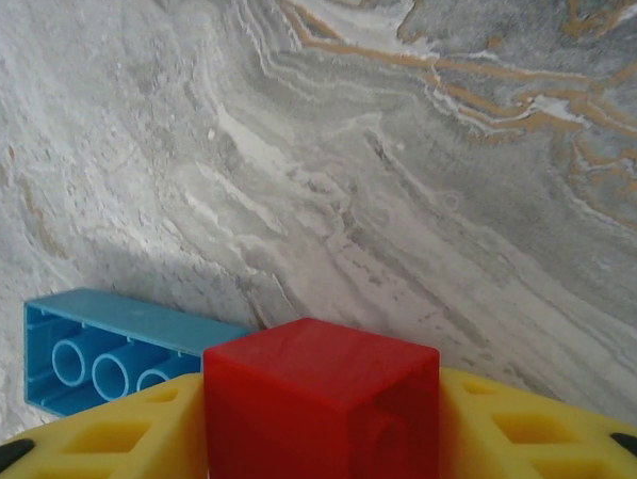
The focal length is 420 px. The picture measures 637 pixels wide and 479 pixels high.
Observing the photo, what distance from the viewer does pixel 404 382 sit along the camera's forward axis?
0.251 feet

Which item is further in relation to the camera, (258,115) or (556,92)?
(258,115)

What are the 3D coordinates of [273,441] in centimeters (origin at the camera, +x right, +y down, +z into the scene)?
(-0.8, 3.6, 7.4)

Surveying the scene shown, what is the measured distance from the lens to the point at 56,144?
0.14 meters

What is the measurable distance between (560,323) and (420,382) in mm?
34

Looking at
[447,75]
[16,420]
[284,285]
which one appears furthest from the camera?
[16,420]

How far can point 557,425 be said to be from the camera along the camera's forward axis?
0.224ft

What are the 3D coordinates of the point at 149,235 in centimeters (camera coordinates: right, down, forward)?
(-5.2, -0.1, 12.8)

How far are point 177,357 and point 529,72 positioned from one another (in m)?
0.11

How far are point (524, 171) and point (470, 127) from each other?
0.048 ft

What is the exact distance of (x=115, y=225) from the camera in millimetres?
133

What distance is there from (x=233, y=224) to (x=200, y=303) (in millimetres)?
27

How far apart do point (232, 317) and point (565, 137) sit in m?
0.09

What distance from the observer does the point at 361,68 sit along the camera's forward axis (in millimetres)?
98

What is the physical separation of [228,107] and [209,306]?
5.7 cm

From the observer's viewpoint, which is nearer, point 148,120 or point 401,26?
point 401,26

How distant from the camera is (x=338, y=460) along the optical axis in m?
0.07

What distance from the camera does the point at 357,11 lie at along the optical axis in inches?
3.84

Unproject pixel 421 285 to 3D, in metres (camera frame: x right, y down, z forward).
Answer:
(0.024, 0.011, 0.098)

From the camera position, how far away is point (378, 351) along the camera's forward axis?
8.8cm

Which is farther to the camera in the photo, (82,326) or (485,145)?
(82,326)

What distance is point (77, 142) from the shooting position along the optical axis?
0.14 meters

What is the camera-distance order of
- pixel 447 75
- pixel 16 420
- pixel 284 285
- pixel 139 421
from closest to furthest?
pixel 139 421 < pixel 447 75 < pixel 284 285 < pixel 16 420
